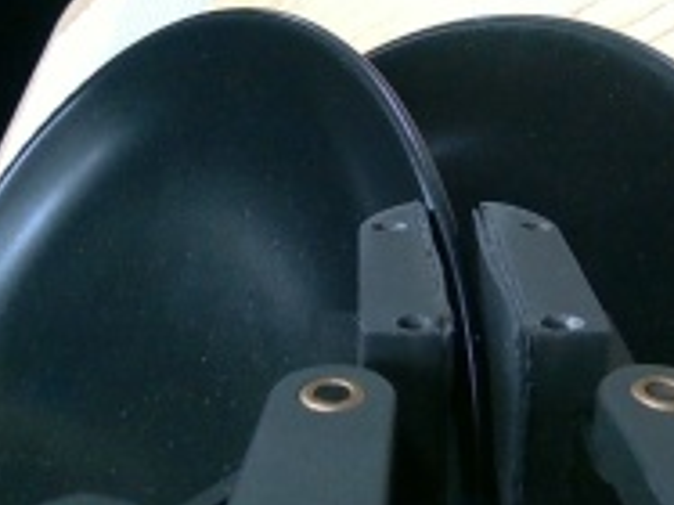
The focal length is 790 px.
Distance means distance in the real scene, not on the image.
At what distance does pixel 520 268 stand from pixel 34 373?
17.5 centimetres

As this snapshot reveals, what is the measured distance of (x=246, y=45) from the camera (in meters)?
0.183

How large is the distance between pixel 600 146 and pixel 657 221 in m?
0.019

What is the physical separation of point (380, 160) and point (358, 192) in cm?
1.3

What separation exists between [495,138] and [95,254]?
12.2 cm

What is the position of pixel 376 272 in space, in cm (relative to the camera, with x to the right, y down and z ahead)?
(0.5, 0.2, 8.8)

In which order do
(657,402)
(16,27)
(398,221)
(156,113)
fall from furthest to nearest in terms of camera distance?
(16,27) > (156,113) > (398,221) > (657,402)

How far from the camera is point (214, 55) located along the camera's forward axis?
0.635 ft

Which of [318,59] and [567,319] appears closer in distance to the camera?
[567,319]

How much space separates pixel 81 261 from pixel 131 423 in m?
0.053

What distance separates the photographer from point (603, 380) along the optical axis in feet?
0.235

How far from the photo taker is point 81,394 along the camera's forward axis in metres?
0.213

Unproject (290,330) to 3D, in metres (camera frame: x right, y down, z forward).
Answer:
(-0.010, 0.016, 0.168)

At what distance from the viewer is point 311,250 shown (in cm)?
16.6

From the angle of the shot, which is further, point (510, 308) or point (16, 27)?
point (16, 27)

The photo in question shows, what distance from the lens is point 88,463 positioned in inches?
8.05

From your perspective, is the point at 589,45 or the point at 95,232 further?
the point at 95,232

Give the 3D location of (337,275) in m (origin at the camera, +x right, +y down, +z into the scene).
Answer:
(0.000, 0.005, 0.158)

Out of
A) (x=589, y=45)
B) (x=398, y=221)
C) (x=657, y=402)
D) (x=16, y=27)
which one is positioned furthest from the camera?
(x=16, y=27)

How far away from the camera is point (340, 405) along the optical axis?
6.8 cm

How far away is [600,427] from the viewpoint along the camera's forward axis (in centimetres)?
6.9

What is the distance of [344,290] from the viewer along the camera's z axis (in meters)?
0.154

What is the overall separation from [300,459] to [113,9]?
601 mm
